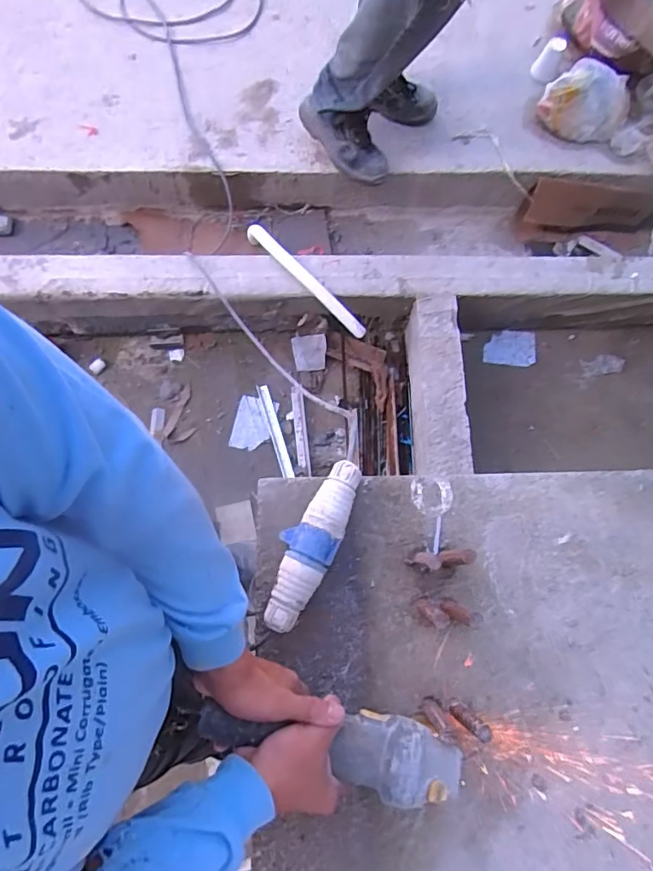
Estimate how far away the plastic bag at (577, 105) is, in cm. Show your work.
Opposite edges: (536, 104), (629, 104)
True size ≈ 26.5 cm
Size in pixels = 629 − 536 = 93 px
Focal length ≈ 510 px
Depth = focal length × true size / size in pixels = 510 × 26.5 / 93 = 145.3 cm
